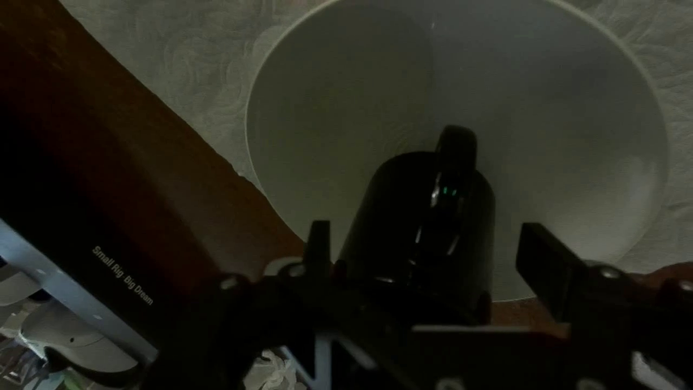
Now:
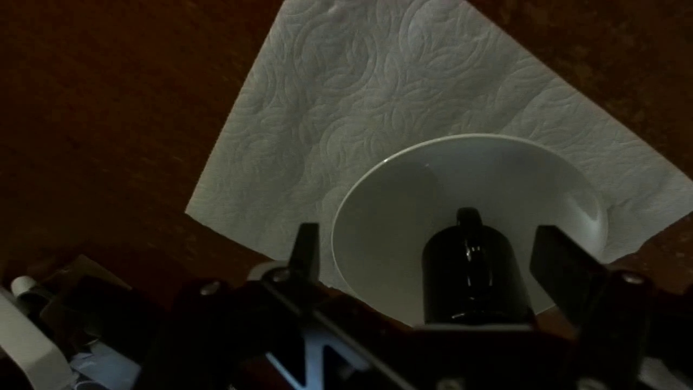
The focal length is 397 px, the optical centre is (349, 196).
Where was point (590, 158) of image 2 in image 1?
[682, 119]
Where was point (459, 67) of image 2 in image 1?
out of view
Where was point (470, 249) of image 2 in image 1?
[440, 189]
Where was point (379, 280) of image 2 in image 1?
[303, 190]
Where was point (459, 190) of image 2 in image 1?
[462, 98]
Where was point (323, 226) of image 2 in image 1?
[248, 84]
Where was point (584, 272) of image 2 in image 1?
on the gripper
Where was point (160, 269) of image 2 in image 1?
[15, 68]
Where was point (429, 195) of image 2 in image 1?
[413, 89]
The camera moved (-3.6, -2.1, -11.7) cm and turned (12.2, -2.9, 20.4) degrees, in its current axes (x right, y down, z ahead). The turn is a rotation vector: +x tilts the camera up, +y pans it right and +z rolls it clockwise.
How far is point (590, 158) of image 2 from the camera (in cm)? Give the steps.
Same point in image 1: (682, 119)
Lens distortion: small
With the camera's turn undone = (682, 119) rotated by (-12.2, 2.9, -20.4) degrees = (666, 88)
Parallax in x = 666 - 590 = 76 px
Pixels from centre = 666 - 349 = 317 px
Depth = (focal length * move right - pixels from centre * move ahead) / parallax = (397 * (-3.6) - 317 * (-11.7)) / 76 = (-1429.2 - (-3708.9)) / 76 = 2279.7 / 76 = 30.0 cm
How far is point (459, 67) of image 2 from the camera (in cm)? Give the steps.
Same point in image 1: out of view, so can't triangulate
Depth by eye ≈ 26.8 cm
